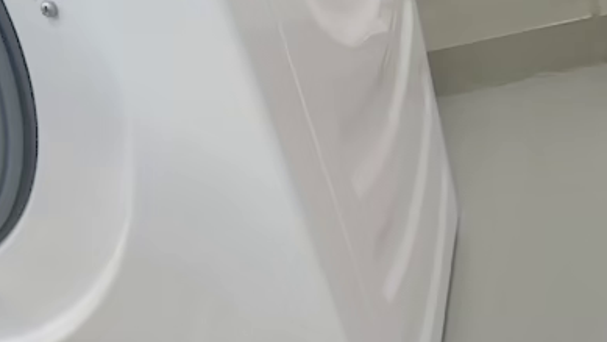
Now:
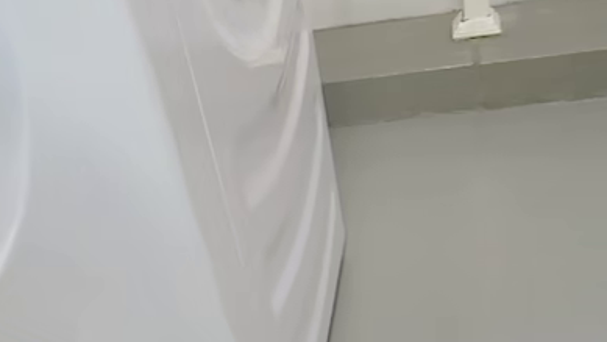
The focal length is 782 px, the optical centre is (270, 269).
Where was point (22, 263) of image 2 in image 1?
[134, 268]
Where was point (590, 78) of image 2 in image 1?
out of view
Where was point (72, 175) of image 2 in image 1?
[177, 180]
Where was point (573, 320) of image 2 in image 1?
out of view
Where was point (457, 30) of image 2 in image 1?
out of view
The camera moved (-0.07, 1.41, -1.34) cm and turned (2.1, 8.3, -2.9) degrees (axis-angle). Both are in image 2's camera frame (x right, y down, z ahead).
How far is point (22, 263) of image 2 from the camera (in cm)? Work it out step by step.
In image 1: (134, 268)
Lens distortion: small
With the camera's turn undone = (134, 268) rotated by (-2.1, -8.3, 2.9) degrees = (13, 287)
Disparity in y = 287 - 263 = 24 px
Pixels from centre = 287 - 269 = 18 px
Depth = (focal length * move down - pixels from centre * move ahead) / disparity = (782 * 1.41 - 18 * (-1.34)) / 24 = (1102.62 - (-24.12)) / 24 = 1126.74 / 24 = 46.9 cm
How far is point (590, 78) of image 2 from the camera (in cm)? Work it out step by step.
In image 1: out of view, so can't triangulate
Estimated depth: about 104.7 cm
